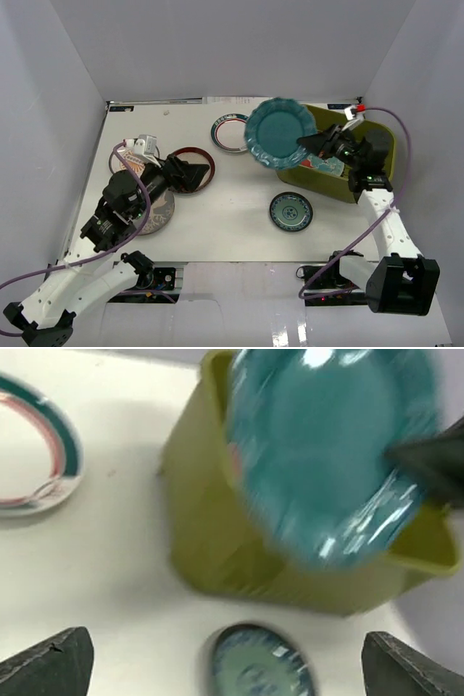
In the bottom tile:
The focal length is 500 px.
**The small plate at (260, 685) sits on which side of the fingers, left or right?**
right

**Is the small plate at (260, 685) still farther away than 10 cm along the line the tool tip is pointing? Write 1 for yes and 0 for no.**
1

